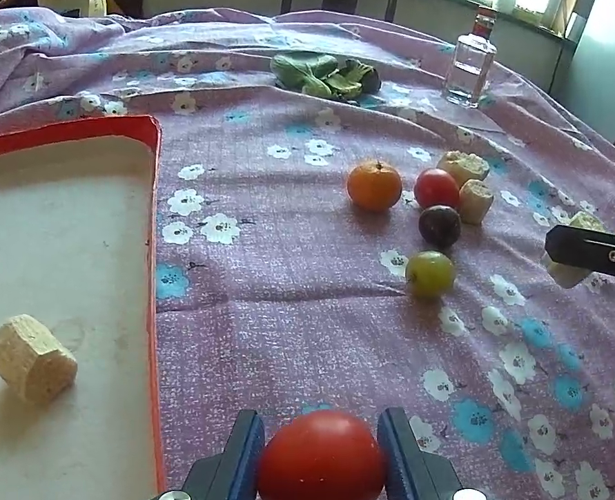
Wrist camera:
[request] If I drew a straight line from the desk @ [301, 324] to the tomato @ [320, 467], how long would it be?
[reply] around 0.113 meters
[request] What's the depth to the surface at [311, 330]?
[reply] around 0.201 meters
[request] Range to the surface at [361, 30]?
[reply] around 0.723 meters
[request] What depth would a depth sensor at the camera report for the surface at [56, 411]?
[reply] around 0.145 meters
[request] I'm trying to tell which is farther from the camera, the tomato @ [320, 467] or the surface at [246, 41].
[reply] the surface at [246, 41]
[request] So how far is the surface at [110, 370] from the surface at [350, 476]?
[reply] around 0.122 meters
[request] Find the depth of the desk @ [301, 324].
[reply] around 0.202 meters
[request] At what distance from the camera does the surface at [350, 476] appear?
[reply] around 0.090 meters
